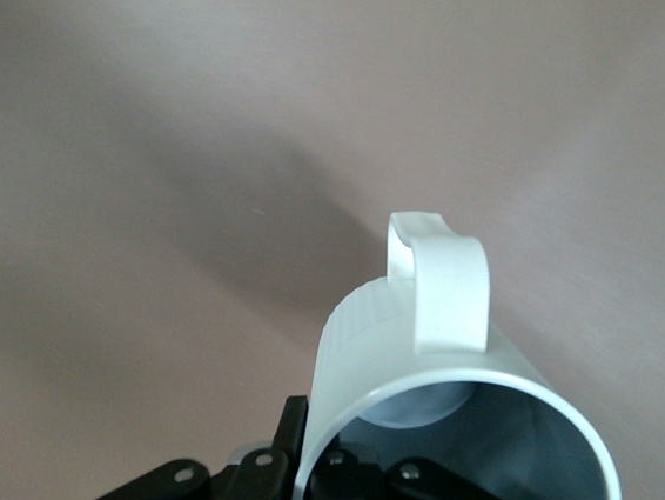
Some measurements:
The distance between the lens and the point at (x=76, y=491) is 355 millimeters.
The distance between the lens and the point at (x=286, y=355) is 318 millimeters.
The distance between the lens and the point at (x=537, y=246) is 285 millimeters.
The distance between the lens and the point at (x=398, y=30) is 285 millimeters.
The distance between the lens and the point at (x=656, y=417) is 282 millimeters.
